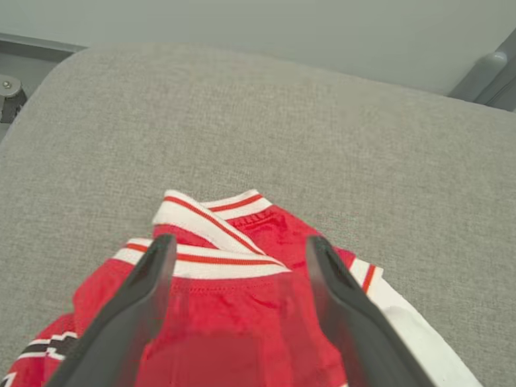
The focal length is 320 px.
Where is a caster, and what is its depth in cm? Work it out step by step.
Location: (12, 100)
Endpoints: (0, 121), (22, 89)
Span in pixels = sqrt((22 - 0)**2 + (121 - 89)**2) = 39 px
True span ~ 8.0 cm
Depth = focal length * true span / span in pixels = 320 * 8.0 / 39 = 65.6 cm
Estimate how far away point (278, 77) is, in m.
0.272
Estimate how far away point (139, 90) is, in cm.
26.1
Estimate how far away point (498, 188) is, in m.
0.230
